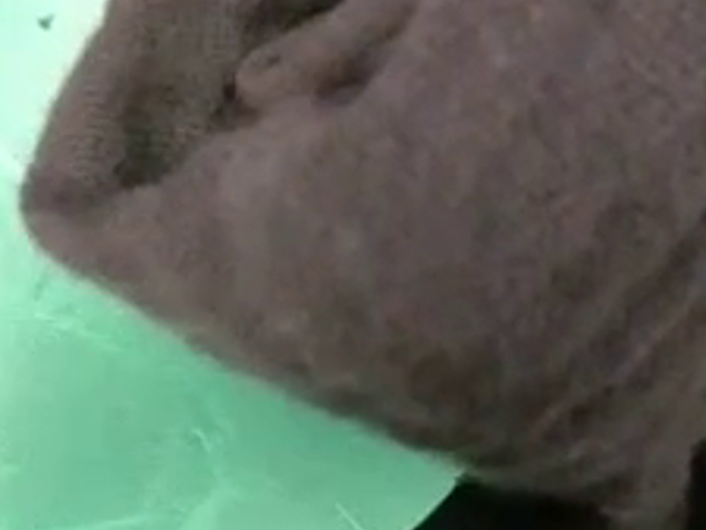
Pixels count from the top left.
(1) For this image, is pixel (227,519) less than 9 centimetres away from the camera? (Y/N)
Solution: N.
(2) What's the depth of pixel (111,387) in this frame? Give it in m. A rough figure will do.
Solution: 0.12 metres.
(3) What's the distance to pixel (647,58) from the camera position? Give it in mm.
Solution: 76 millimetres.
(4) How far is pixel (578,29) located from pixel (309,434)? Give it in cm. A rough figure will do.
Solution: 6 centimetres.
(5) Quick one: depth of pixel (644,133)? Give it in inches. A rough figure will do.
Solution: 3 inches.
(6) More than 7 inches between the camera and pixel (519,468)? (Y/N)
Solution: N.
